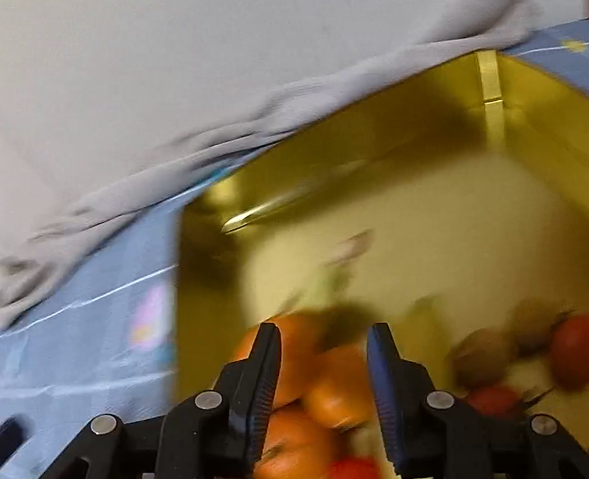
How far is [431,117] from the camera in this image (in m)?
0.254

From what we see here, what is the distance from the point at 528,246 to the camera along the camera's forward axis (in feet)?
0.564

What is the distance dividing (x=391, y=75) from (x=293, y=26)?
0.370 ft

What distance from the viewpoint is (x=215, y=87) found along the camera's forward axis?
35.5 centimetres

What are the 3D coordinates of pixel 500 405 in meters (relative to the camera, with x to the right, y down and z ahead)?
(0.083, 0.069, 0.116)

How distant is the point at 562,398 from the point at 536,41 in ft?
1.198

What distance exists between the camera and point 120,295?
1.077ft

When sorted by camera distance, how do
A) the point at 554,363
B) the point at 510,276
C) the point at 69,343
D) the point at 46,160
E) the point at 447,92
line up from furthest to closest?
the point at 46,160 > the point at 69,343 > the point at 447,92 > the point at 510,276 > the point at 554,363

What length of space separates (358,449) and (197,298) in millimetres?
134

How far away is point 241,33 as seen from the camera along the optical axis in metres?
0.316

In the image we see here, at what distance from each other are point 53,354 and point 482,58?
1.718 ft

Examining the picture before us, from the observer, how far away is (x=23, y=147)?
355mm

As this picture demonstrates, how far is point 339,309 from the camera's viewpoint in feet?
0.681

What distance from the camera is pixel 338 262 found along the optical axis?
22.8 centimetres

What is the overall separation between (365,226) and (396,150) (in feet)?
0.245

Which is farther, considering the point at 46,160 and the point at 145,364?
the point at 46,160

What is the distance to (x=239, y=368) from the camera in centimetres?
10.2

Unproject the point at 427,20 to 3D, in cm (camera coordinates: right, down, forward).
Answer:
(14.0, -23.9, 31.1)

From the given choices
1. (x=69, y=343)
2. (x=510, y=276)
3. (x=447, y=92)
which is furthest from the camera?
(x=69, y=343)

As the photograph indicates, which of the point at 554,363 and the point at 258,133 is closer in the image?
the point at 554,363

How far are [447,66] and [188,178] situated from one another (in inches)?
10.95

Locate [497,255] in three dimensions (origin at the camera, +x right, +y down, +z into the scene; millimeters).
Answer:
(117, 9, 179)

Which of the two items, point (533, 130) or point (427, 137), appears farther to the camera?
point (427, 137)
